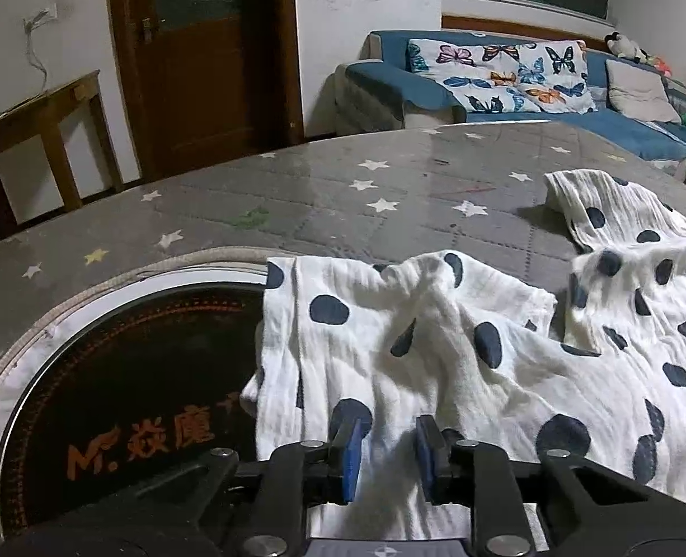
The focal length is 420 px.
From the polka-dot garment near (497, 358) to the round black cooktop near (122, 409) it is 19.9 cm.
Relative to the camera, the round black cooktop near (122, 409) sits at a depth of 20.4 cm.
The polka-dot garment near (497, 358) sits 17.1 cm from the camera.
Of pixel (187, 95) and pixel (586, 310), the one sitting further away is pixel (187, 95).
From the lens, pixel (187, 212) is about 37.5 cm away.
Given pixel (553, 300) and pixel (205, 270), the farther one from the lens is pixel (205, 270).
